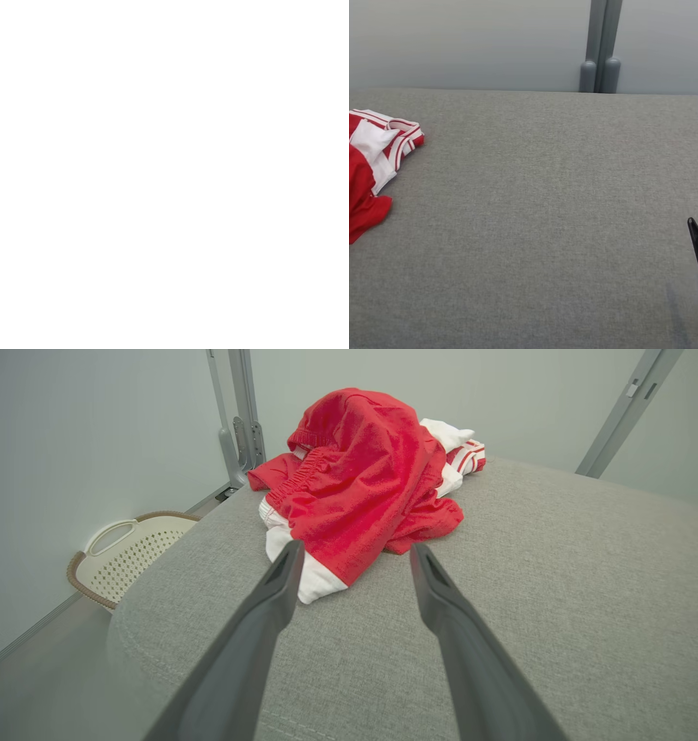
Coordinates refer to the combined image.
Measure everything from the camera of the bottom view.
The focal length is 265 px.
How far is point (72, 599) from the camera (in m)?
0.453
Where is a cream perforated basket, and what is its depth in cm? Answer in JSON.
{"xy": [137, 549], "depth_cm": 52.8}
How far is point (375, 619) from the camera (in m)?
0.189
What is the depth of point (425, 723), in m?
0.151
